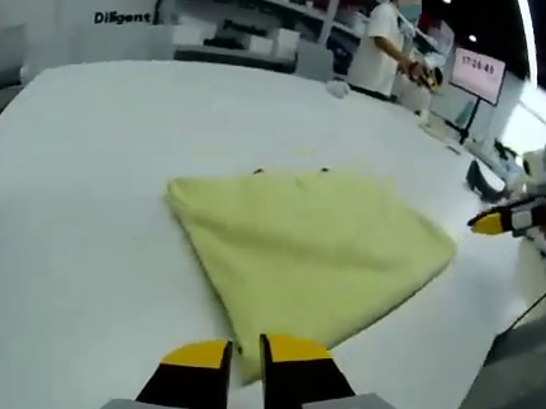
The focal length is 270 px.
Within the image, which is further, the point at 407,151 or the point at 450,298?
the point at 407,151

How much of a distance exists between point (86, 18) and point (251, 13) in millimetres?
1676

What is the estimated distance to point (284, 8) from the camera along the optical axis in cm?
215.4

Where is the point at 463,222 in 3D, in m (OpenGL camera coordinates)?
(0.421, -0.032, -0.481)

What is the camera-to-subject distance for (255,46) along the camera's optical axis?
218.0 cm

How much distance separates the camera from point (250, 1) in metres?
2.198

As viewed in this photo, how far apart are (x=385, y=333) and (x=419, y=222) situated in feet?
0.805

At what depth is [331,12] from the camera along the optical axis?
209.9cm

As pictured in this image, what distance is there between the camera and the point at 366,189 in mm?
418

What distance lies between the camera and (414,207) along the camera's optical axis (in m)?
0.440

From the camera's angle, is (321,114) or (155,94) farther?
(321,114)

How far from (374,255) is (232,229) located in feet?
0.545

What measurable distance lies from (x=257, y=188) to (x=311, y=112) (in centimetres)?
47.1

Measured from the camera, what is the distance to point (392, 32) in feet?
4.297

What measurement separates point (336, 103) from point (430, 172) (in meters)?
0.450

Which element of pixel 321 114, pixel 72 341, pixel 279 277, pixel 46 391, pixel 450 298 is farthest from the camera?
pixel 321 114

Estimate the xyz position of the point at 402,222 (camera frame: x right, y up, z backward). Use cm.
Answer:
(19.9, -2.5, -37.8)

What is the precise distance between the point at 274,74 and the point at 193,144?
2.946ft

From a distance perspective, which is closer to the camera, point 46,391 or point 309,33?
point 46,391

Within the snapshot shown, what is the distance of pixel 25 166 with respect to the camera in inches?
9.14

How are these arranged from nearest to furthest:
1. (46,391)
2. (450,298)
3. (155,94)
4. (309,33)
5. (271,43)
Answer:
(46,391)
(450,298)
(155,94)
(271,43)
(309,33)

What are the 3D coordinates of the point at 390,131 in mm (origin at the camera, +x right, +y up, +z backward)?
(431, 265, -883)

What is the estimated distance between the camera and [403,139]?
2.766 ft
